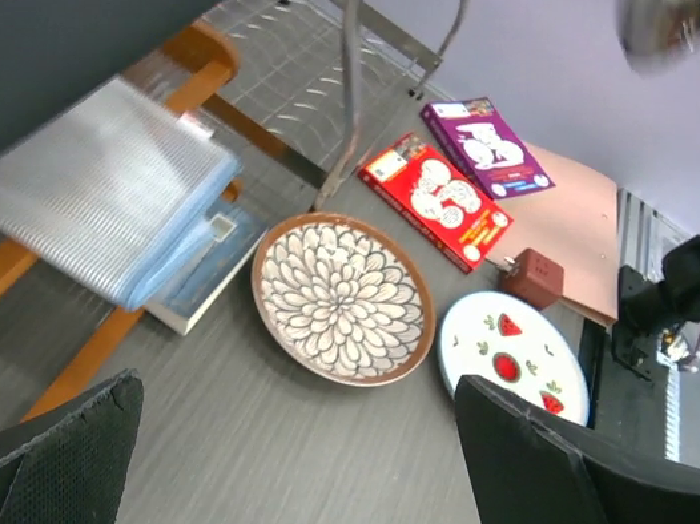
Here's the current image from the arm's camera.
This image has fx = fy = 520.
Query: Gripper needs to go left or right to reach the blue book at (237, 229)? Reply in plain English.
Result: Left, that's it.
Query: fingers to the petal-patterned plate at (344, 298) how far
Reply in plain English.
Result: 0.428 m.
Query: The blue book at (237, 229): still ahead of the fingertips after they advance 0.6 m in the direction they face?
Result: No
